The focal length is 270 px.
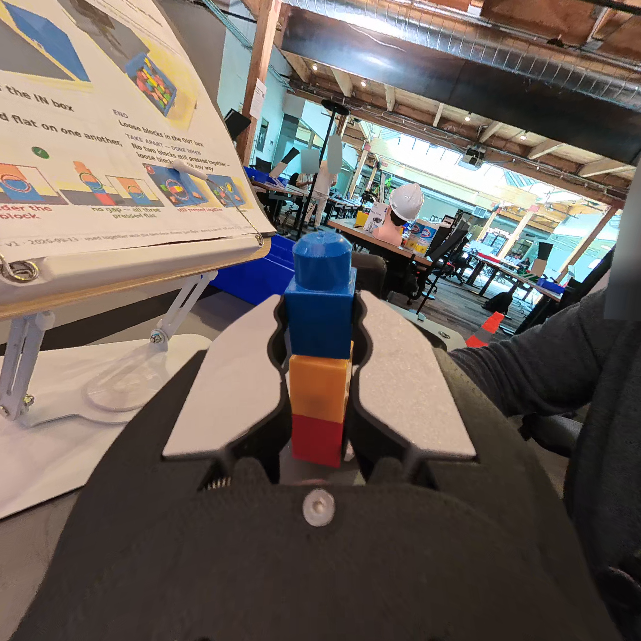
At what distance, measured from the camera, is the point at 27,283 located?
112mm

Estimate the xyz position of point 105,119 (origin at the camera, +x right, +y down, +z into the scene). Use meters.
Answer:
(-0.148, -0.138, 0.184)

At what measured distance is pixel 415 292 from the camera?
244.1 centimetres

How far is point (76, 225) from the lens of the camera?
0.139 metres

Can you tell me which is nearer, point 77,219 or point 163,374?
point 77,219

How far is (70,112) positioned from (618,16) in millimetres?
4479

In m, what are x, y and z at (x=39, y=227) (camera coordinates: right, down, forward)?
(-0.130, -0.043, 0.125)

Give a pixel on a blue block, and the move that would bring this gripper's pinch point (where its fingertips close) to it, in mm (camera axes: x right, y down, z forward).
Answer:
(319,312), offset (0, 7, -18)

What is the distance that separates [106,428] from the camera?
0.237 m

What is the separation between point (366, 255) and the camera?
0.249m

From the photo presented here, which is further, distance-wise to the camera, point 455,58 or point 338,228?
point 455,58

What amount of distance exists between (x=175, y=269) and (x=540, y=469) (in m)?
0.220

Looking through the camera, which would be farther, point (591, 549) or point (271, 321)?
point (591, 549)

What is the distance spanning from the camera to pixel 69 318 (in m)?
0.339

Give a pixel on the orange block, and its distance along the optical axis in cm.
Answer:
(317,388), 14.2 cm

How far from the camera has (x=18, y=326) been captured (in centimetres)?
16.2

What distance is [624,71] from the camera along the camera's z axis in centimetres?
258.7

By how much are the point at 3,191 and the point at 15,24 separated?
116 mm

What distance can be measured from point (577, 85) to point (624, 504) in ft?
13.950

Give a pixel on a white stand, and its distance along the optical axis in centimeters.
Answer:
[114, 381], 27.1 centimeters
